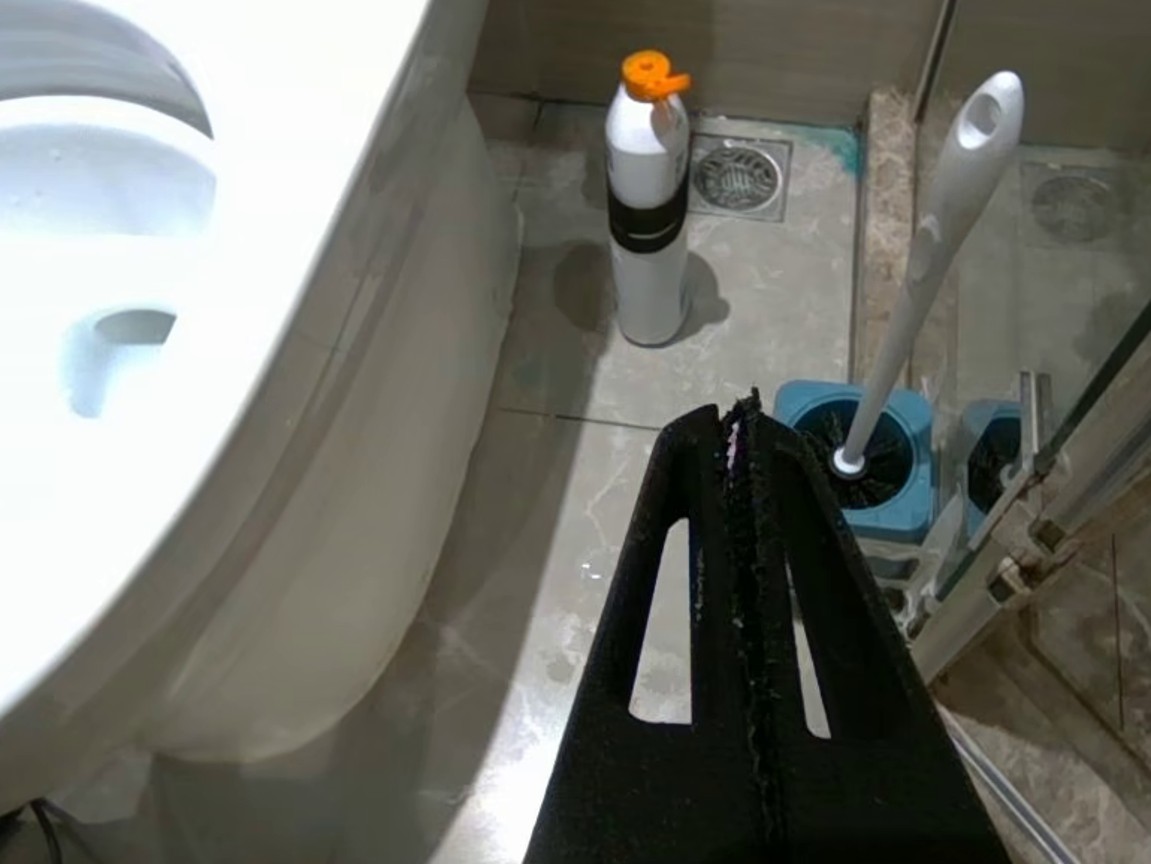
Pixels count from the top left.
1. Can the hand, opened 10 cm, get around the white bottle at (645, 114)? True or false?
true
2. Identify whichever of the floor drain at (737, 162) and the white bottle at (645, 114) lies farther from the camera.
floor drain
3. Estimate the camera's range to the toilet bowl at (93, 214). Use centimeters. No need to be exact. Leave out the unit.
55
